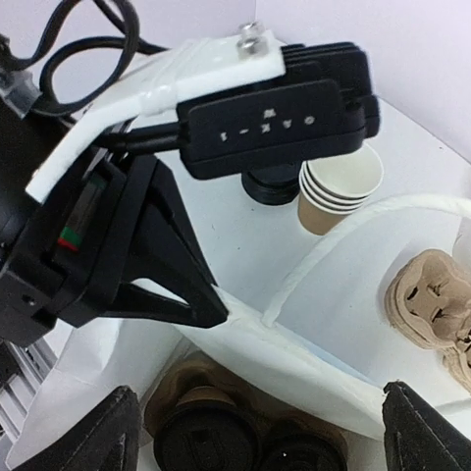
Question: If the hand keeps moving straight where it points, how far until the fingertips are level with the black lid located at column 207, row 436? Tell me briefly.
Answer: 3.1 inches forward.

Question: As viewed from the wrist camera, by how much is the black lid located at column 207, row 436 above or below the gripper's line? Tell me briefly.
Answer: 6.1 inches down relative to the gripper axis.

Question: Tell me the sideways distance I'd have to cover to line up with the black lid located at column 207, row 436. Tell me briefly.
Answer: Probably 1.7 inches to the left.

